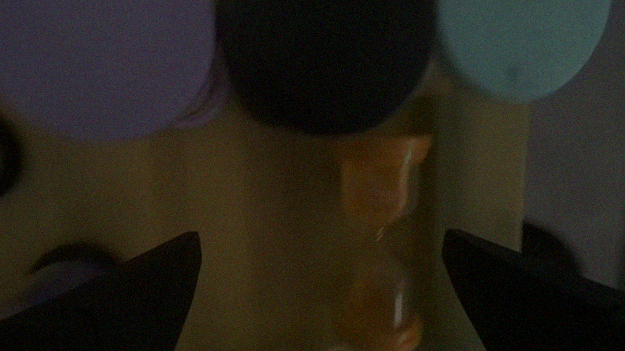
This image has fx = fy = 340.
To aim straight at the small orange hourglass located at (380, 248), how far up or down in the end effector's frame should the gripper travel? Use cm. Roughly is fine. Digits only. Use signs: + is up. -4
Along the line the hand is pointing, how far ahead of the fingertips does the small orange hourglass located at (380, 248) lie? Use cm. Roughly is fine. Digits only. 5
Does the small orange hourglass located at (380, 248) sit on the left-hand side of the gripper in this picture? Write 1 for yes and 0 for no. 0
